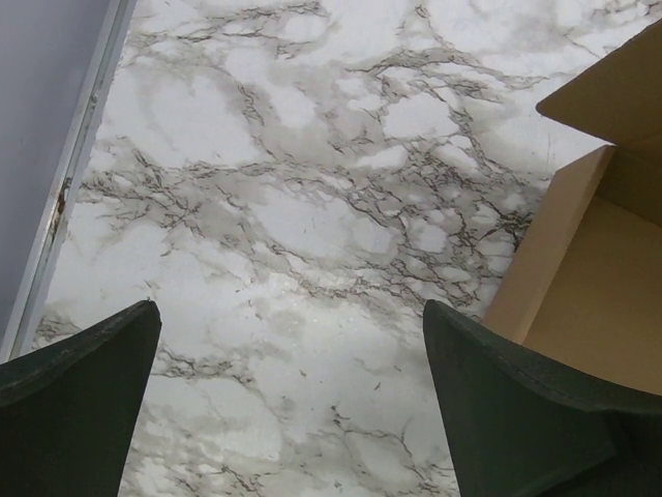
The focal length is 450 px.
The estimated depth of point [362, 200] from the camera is 35.2 centimeters.
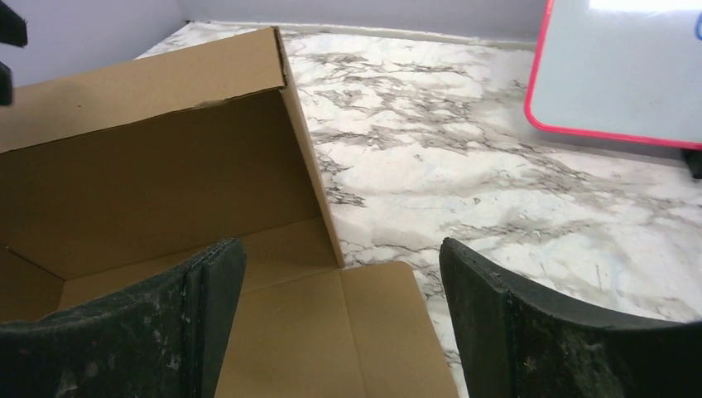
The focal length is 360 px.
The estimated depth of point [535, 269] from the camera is 27.8 centimeters.
